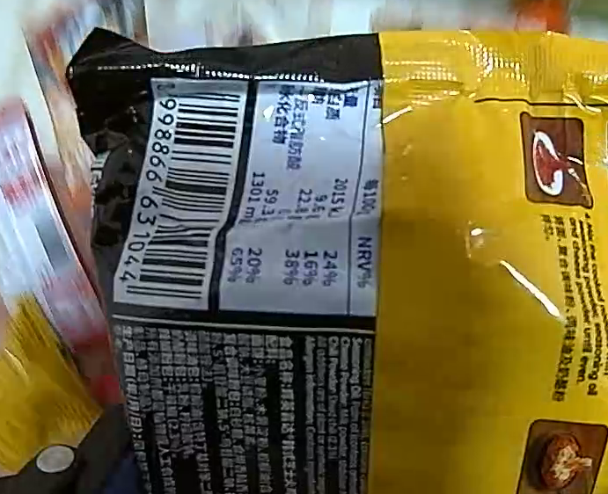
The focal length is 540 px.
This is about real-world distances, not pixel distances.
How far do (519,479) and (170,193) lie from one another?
2.94 inches

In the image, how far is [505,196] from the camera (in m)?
0.08

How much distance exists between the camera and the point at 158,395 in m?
0.08

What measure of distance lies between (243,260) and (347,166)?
0.073 feet

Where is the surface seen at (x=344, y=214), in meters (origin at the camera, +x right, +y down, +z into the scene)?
(0.006, -0.005, 0.083)

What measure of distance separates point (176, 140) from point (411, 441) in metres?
0.06

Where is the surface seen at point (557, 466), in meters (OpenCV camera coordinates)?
(0.041, 0.038, 0.078)

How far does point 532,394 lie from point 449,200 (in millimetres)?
34

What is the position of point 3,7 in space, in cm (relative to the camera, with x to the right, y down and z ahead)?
(-16.2, -11.7, 23.1)

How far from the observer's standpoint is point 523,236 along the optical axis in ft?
0.26

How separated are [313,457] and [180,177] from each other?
0.05m

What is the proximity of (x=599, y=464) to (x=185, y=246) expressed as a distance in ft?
0.26

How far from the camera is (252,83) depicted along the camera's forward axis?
0.296 feet

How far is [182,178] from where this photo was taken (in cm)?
8.7

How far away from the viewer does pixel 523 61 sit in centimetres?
8.6

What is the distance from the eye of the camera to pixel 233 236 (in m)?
0.08

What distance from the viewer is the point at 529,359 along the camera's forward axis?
7.8 centimetres

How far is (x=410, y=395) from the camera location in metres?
0.08
